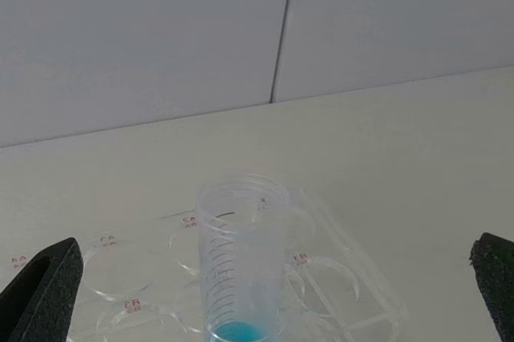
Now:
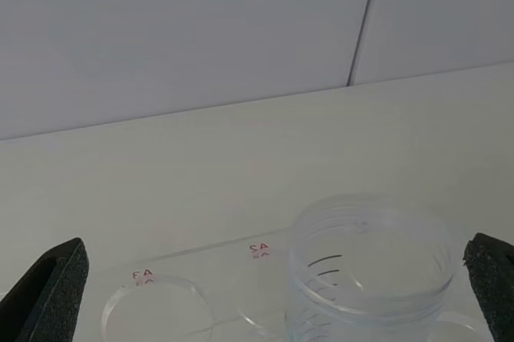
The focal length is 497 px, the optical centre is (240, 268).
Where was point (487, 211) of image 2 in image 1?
[372, 201]
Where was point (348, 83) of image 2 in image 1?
[271, 101]
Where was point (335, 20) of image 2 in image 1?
[253, 54]
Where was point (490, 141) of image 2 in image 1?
[378, 148]
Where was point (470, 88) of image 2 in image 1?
[365, 106]
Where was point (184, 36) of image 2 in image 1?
[132, 67]
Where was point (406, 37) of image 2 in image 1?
[312, 66]
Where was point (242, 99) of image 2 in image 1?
[181, 116]
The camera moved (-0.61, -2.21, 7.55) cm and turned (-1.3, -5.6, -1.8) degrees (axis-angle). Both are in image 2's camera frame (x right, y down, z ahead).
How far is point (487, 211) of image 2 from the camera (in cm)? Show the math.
In image 1: (372, 201)
Lens distortion: small
Without the rotation = (372, 201) rotated by (1.3, 5.6, 1.8) degrees = (428, 192)
Shift in x = 428 - 487 = -59 px
Pixels from centre = 428 - 240 = 188 px
Depth = (focal length * move right - pixels from centre * move ahead) / shift = (497 * (-0.61) - 188 * 7.55) / (-59) = (-303.17 - 1419.4) / (-59) = -1722.57 / (-59) = 29.2 cm
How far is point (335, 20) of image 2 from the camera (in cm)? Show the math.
In image 1: (253, 54)
Lens distortion: small
Without the rotation = (253, 54) rotated by (1.3, 5.6, 1.8) degrees = (309, 40)
Shift in x = 309 - 335 = -26 px
Pixels from centre = 309 - 240 = 69 px
Depth = (focal length * move right - pixels from centre * move ahead) / shift = (497 * (-0.61) - 69 * 7.55) / (-26) = (-303.17 - 520.95) / (-26) = -824.12 / (-26) = 31.7 cm
